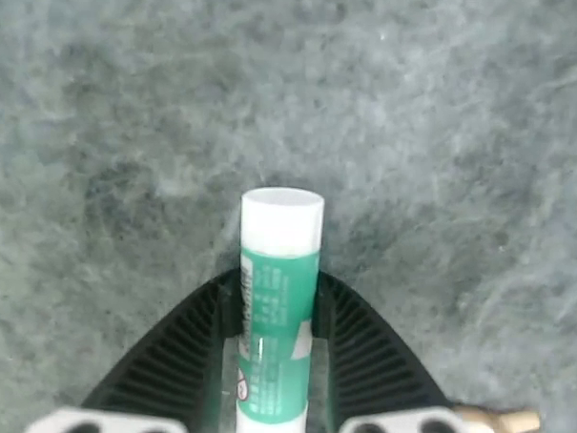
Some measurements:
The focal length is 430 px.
[request] Let me know the depth of the green-and-white glue stick at (281, 229).
[reply] About 10.6 cm.
[request] Order pixel (279, 25) and pixel (498, 339) by distance to the camera: which is closest?
[reply] Pixel (279, 25).
[request] Pixel (176, 146): more than 5 cm from the lens or not? (yes/no)
[reply] Yes.
[request] What's the distance to pixel (481, 431) from the camera position?
[reply] About 12.4 cm.
[request] Estimate how far from the lens pixel (379, 134) is.
[reply] About 10.5 cm.
[request] Is pixel (570, 87) out past 4.2 cm from the camera? (yes/no)
[reply] Yes.
[request] In this picture, how far from the camera is pixel (448, 62)?
[reply] About 10.0 cm.
[request] If I drew a straight line from pixel (279, 25) to the green-and-white glue stick at (281, 229), how long would it be?
[reply] About 4.8 cm.
